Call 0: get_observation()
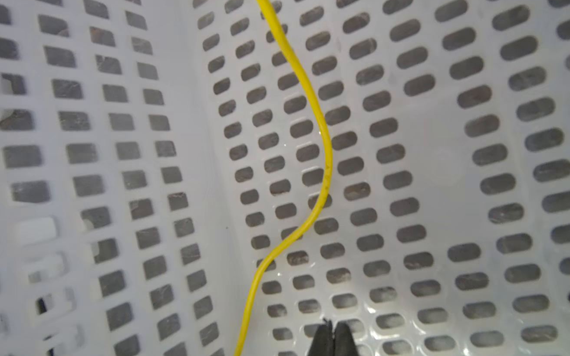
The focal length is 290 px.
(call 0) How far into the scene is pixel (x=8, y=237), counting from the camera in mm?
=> 91 millimetres
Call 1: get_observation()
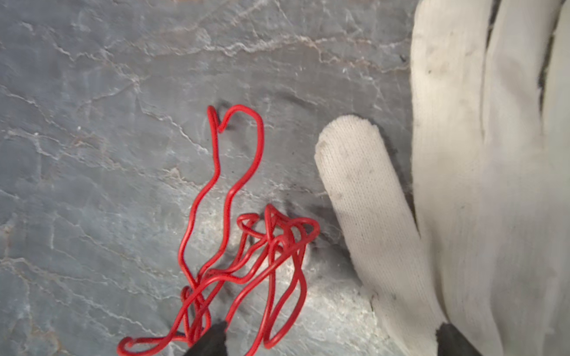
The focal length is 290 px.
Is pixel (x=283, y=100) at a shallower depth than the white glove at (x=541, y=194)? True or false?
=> false
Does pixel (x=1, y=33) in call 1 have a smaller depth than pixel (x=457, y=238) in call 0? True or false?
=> false
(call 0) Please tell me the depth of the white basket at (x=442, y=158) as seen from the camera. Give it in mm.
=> 94 millimetres
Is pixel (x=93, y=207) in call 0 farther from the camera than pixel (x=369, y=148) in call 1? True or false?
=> false
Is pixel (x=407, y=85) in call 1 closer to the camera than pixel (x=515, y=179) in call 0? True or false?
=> false
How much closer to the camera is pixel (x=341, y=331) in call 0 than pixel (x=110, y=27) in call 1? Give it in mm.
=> 98 millimetres
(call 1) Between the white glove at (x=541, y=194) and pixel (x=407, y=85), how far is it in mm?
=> 69 millimetres
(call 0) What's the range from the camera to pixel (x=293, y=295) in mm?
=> 124 millimetres
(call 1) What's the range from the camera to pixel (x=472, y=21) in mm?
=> 101 millimetres
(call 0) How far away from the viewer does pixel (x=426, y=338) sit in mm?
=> 100 millimetres
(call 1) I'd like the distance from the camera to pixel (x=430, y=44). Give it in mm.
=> 114 millimetres
